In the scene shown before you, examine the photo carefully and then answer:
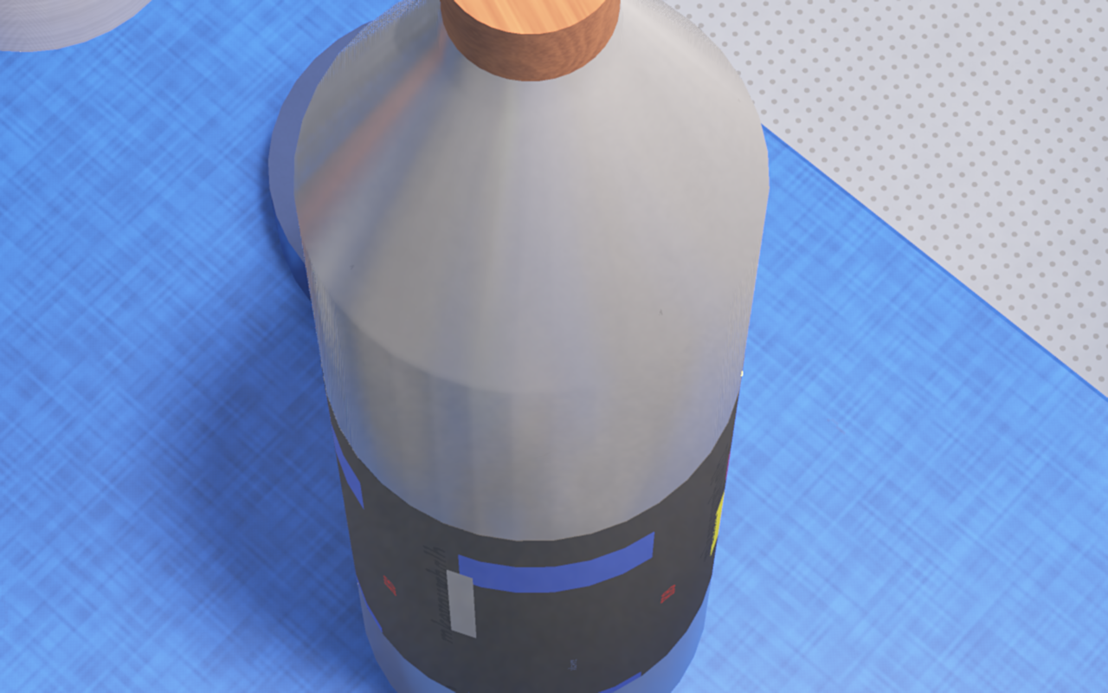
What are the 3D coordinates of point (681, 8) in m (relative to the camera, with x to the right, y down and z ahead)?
(0.073, -0.193, 1.780)

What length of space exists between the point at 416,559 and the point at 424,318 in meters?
0.119

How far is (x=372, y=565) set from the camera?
698mm

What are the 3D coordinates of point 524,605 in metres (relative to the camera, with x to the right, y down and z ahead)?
(-0.006, 0.055, 0.667)

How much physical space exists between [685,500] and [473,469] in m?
0.065

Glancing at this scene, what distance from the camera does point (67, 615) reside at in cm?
78.6

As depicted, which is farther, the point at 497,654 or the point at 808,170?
the point at 808,170

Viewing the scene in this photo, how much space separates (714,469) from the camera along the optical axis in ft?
2.149

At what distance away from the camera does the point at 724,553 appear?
793 millimetres

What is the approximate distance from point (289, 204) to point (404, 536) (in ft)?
0.570

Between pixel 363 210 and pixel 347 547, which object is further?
pixel 347 547

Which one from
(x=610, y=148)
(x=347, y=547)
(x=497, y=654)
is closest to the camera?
(x=610, y=148)

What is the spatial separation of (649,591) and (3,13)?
266 mm

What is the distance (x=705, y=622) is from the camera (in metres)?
0.786

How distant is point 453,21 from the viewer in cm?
50.9

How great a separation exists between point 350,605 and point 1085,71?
1.062 metres

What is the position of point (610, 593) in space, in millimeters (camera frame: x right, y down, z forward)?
(12, 53, 670)

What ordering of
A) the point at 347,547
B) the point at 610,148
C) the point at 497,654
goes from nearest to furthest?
1. the point at 610,148
2. the point at 497,654
3. the point at 347,547

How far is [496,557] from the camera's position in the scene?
64.1 cm

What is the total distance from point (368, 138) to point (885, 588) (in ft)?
0.936

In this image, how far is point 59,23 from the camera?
84.0 centimetres

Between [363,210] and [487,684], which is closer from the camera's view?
[363,210]

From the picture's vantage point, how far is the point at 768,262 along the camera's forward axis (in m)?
0.826
